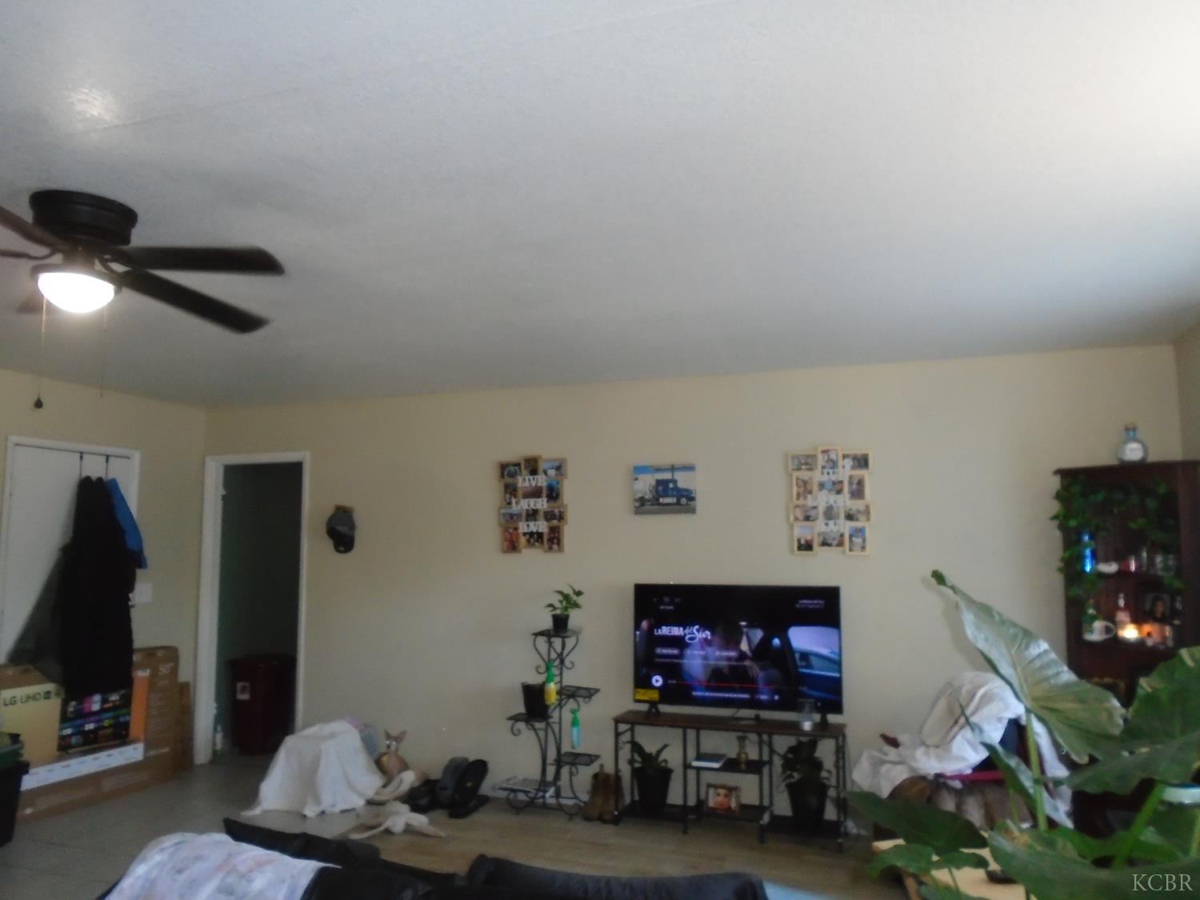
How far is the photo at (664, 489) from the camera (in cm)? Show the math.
Edges: (632, 489), (696, 489)
Real size ≈ 37.4 cm
Size in the image = 696 − 632 = 64 px
Focal length ≈ 900 px
Depth = focal length × real size ÷ size in the image = 900 × 37.4 ÷ 64 = 525.9 cm
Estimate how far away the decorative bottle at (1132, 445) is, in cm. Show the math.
Edges: (1132, 423), (1132, 463)
Real size ≈ 18.8 cm
Size in the image = 463 − 423 = 40 px
Depth = focal length × real size ÷ size in the image = 900 × 18.8 ÷ 40 = 423.0 cm
